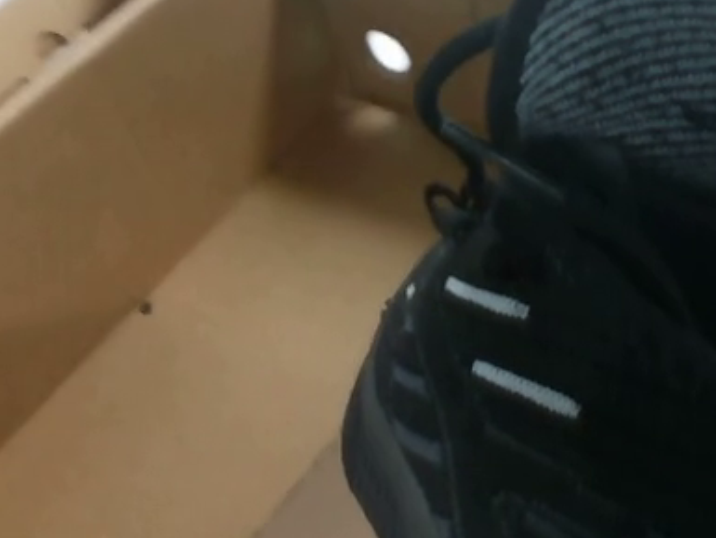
From the viewpoint of this photo, the spot at (192,376) is 49.5 cm away.
A string stretched from the spot at (93,527) to the spot at (80,174) would measure 14.5 cm.
Straight-line distance, the spot at (212,453) to the spot at (51,369): 9.1 cm.
From where the picture was taken, the spot at (80,174) is about 48.4 cm away.
By my estimate, the spot at (212,453) is 46.6 cm from the camera.
The Euclidean distance from the spot at (47,188) to the spot at (192,376) measures 9.9 cm.
